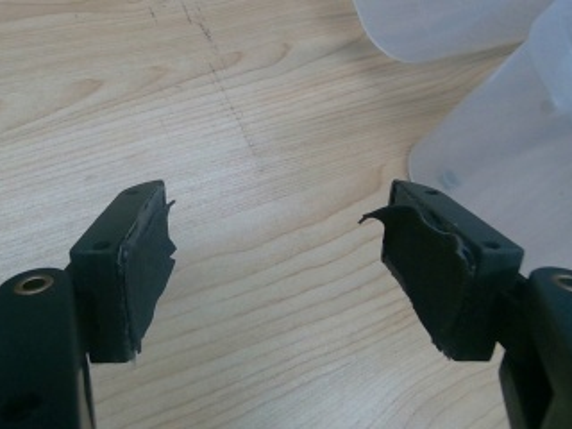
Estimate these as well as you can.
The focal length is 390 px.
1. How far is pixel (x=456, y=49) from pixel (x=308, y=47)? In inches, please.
I'd say 3.5in.
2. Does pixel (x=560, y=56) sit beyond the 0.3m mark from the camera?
No.
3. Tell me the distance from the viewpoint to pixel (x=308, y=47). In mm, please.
It's about 250mm away.
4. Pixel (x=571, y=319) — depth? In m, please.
It's roughly 0.065m from the lens.
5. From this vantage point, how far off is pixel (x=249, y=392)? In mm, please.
Estimated at 164mm.
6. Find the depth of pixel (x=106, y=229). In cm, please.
Somewhere near 7.8cm.
